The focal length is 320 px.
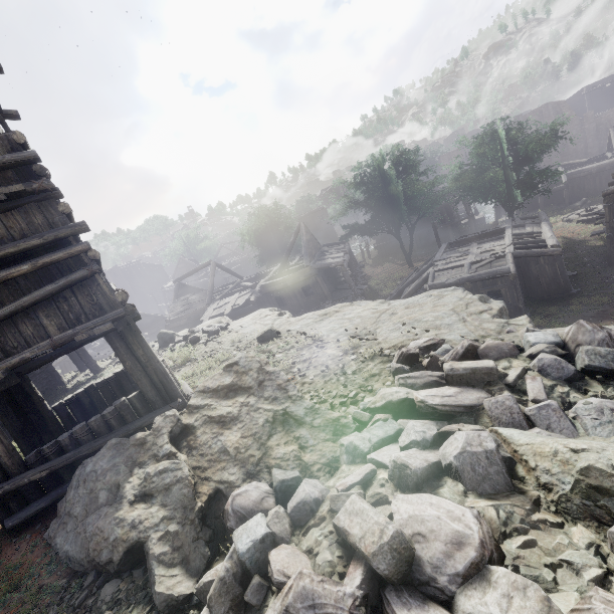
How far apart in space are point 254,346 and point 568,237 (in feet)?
102

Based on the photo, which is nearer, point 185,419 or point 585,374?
point 585,374

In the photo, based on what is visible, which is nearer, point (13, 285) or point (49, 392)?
point (13, 285)

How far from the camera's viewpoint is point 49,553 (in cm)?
502

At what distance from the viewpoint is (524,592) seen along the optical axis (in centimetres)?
201

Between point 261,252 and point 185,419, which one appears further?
point 261,252

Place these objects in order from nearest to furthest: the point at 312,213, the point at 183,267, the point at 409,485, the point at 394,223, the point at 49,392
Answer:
the point at 409,485
the point at 49,392
the point at 394,223
the point at 312,213
the point at 183,267

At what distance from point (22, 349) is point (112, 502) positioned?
357cm

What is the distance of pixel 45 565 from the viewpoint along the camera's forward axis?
15.8ft

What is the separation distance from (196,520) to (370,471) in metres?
2.32

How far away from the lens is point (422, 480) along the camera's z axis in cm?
320

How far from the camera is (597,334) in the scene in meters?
4.54

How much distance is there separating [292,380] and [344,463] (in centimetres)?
340

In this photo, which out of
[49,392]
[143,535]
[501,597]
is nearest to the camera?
[501,597]

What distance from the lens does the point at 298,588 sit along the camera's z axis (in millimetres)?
2503

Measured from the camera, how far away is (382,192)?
3431 centimetres

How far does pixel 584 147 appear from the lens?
57055 mm

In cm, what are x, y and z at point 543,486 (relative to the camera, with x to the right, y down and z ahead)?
(217, 166, 299)

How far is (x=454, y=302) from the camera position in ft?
25.5

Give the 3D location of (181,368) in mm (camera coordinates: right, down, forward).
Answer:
(-4534, 2211, 11480)

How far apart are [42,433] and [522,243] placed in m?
25.6

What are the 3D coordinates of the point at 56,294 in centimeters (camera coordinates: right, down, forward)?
(-505, -24, 639)

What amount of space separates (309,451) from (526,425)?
8.54 ft
